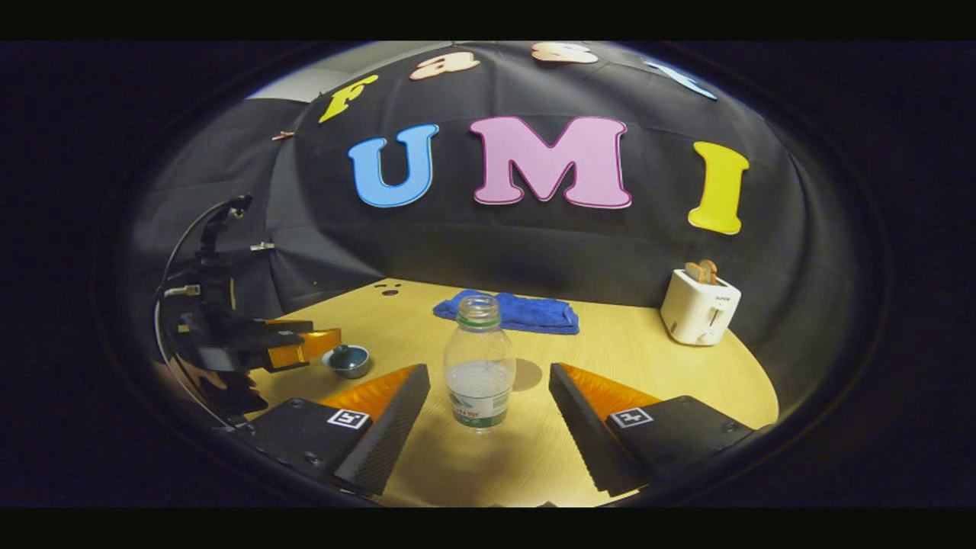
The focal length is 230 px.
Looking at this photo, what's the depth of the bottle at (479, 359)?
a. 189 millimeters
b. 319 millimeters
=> a
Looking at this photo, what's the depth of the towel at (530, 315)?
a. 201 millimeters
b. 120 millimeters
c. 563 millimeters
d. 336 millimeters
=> c
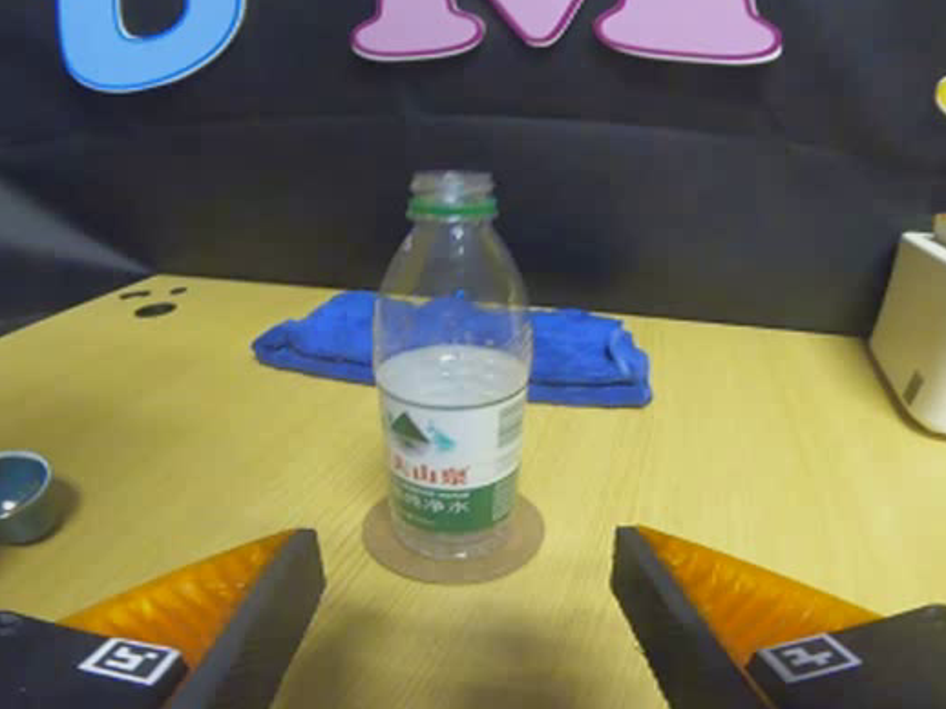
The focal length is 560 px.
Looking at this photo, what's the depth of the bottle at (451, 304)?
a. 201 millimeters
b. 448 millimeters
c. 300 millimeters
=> a
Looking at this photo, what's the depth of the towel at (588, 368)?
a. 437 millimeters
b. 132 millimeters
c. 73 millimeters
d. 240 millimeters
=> a
